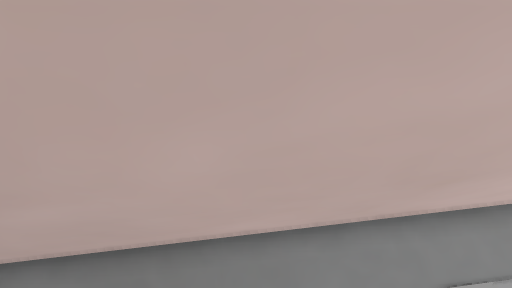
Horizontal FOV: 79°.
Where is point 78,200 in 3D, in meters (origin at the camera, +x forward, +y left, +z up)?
(0.254, 0.146, -0.047)

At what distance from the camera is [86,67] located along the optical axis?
0.114 metres

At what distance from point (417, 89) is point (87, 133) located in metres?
0.169

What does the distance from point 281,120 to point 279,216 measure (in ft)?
0.890

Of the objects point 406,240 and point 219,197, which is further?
point 406,240

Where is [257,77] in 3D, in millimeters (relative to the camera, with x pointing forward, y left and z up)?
(131, -1, 28)

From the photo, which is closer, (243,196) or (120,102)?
(120,102)

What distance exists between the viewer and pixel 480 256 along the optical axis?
20.57 inches

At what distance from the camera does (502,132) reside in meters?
0.226

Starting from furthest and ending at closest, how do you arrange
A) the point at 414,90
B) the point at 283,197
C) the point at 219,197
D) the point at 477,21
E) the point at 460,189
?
the point at 460,189 > the point at 283,197 > the point at 219,197 > the point at 414,90 > the point at 477,21

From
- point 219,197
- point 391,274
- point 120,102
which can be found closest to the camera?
point 120,102

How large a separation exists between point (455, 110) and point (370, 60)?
89 mm

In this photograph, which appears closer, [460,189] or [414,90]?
[414,90]

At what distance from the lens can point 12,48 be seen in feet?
0.334

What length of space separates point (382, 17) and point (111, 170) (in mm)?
181

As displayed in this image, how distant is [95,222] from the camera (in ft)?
1.076

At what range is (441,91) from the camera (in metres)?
0.161

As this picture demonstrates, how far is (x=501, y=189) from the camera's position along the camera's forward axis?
426mm

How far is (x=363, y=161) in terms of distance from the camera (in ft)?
0.815

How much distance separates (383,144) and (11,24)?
21.1 cm

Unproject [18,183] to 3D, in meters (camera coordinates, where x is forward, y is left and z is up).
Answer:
(0.206, 0.159, -0.026)

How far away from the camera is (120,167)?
20.2 centimetres

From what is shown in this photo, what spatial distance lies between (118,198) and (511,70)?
0.912ft
